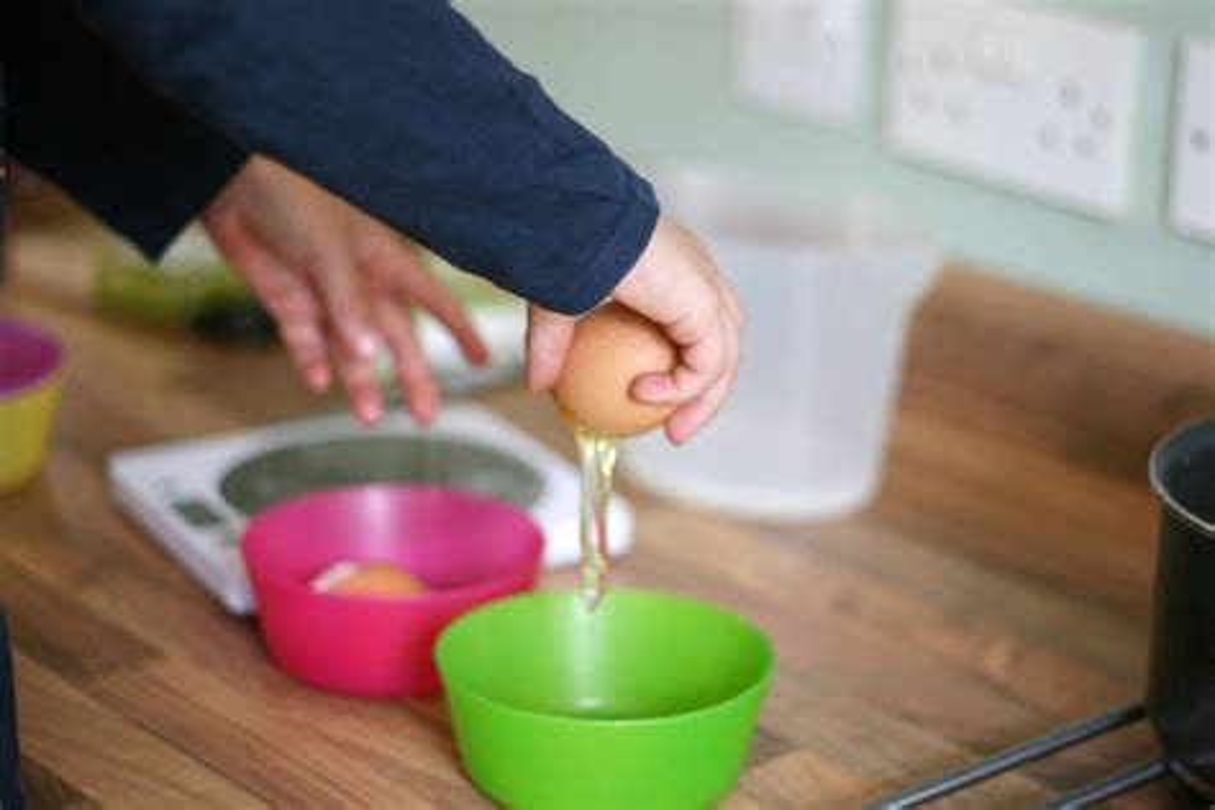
[request] Could you estimate how far the pink plastic bowl at (380,624) is from the camera?
[reply] As far as I can tell, the pink plastic bowl at (380,624) is 1.33 metres from the camera.
[request] narrower than 0.02 metres, the brown egg at (613,372)?
[reply] nope
[request] Would you mind estimating how wide the pink plastic bowl at (380,624) is?
[reply] The estimated width of the pink plastic bowl at (380,624) is 0.12 metres.
